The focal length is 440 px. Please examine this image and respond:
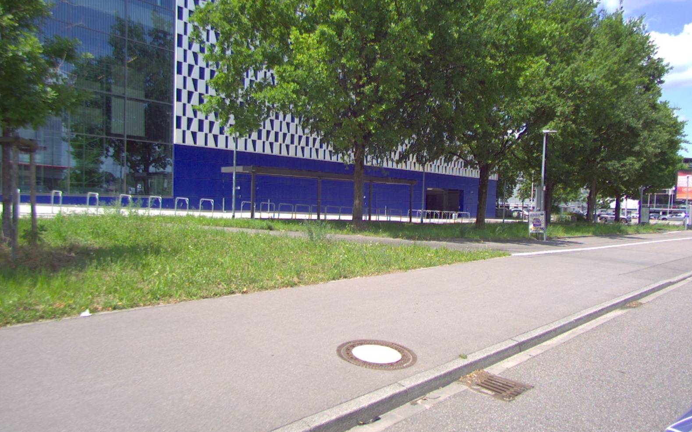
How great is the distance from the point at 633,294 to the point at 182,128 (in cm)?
2347

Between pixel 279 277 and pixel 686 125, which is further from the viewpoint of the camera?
pixel 686 125

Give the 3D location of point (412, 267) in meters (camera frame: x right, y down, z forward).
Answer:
(1.36, 1.02, 9.04)

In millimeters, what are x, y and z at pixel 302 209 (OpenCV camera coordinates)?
(-3254, -469, 32146)

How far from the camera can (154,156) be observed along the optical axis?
114 ft

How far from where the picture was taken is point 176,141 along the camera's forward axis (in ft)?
81.5

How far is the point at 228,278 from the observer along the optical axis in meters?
6.42

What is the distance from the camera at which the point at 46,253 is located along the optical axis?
23.1ft

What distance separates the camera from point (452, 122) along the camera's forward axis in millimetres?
20456

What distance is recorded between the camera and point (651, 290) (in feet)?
28.6

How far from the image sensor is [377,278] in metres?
7.60

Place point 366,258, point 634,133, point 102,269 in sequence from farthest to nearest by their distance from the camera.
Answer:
point 634,133 → point 366,258 → point 102,269

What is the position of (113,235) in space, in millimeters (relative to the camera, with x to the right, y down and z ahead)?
(-4971, 409, 9129)

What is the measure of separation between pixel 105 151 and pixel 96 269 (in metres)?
27.7

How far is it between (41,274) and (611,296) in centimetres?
873

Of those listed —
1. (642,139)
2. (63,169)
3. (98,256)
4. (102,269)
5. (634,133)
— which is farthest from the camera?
(634,133)

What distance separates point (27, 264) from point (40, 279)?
115 cm

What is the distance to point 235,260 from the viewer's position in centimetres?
768

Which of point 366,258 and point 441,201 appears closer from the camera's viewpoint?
point 366,258

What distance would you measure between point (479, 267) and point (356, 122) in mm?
8612

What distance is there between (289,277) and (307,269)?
3.03 feet

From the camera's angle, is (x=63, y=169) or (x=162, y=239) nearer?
(x=162, y=239)

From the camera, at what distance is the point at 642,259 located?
42.6ft
